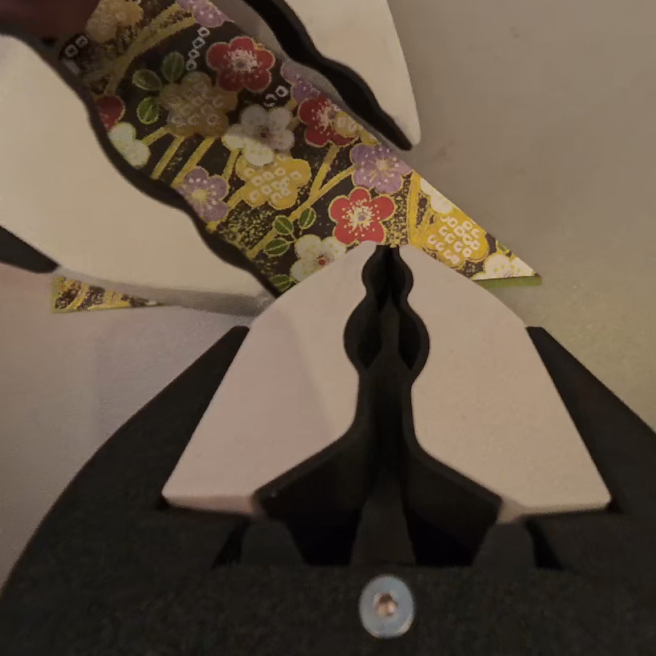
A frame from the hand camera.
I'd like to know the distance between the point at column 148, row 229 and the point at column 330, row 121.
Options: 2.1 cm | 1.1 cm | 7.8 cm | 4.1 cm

7.8 cm

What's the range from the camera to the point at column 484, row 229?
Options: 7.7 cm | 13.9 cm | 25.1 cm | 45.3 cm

13.9 cm

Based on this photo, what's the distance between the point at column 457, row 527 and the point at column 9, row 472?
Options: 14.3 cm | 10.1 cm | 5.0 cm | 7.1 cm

14.3 cm

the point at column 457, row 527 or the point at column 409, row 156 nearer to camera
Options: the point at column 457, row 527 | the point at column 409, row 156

the point at column 457, row 527

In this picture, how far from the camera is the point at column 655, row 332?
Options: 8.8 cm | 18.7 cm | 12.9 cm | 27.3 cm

12.9 cm

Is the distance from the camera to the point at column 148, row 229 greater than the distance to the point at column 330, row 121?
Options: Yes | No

No

